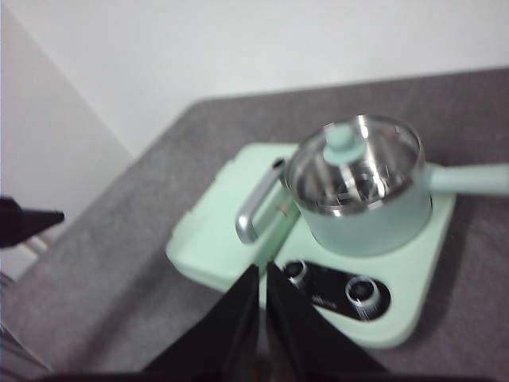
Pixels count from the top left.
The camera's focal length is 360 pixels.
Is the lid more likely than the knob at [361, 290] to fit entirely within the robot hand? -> No.
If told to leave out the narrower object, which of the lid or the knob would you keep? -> The lid.
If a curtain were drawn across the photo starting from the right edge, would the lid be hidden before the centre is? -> Yes.
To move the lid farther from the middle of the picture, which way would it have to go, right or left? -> Right.
